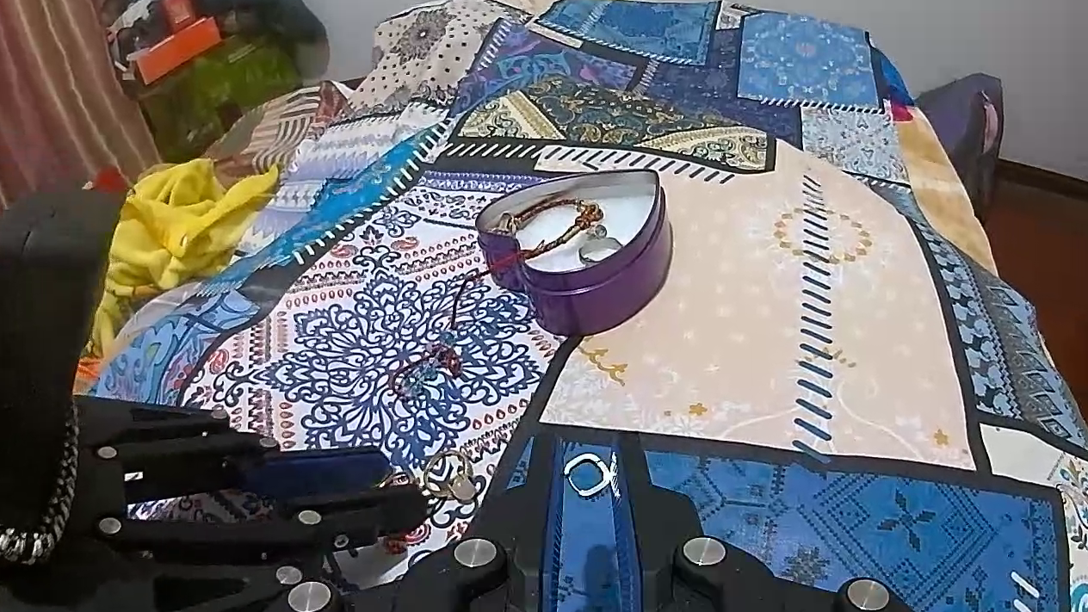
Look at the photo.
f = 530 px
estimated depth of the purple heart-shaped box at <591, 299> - 22.9 centimeters
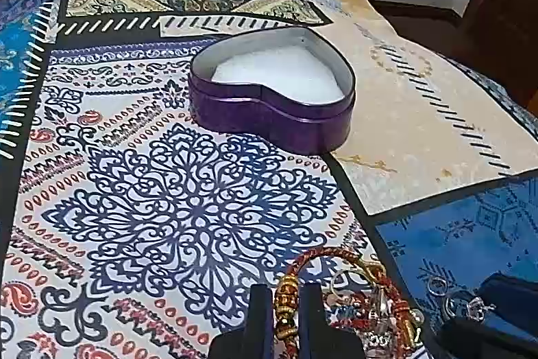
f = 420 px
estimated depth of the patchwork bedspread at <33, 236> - 15.5 centimeters
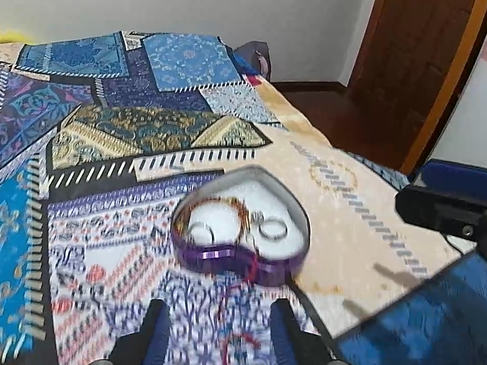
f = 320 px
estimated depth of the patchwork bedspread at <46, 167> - 26.7 centimeters
